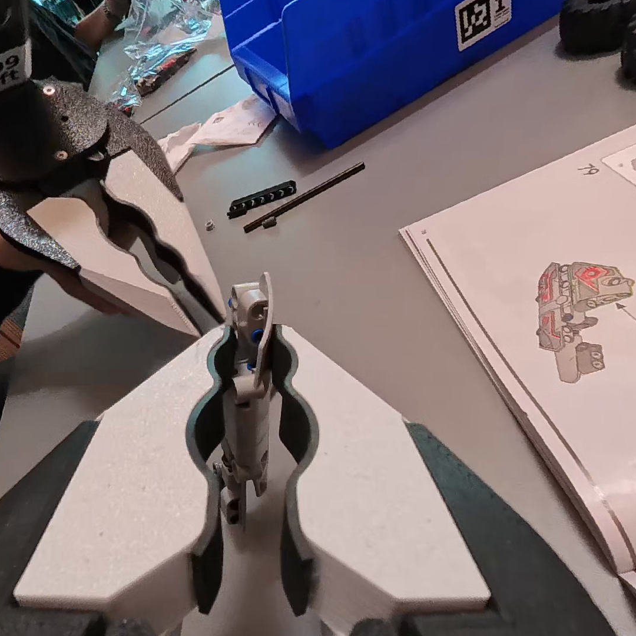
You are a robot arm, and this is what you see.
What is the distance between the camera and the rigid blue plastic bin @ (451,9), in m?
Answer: 0.367 metres
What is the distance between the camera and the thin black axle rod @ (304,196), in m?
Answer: 0.356 metres
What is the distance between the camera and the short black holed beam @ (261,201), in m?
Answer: 0.375 metres
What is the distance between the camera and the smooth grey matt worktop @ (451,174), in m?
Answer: 0.315 metres
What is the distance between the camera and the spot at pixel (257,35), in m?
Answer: 0.499 metres
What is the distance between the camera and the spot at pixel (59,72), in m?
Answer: 1.272 metres
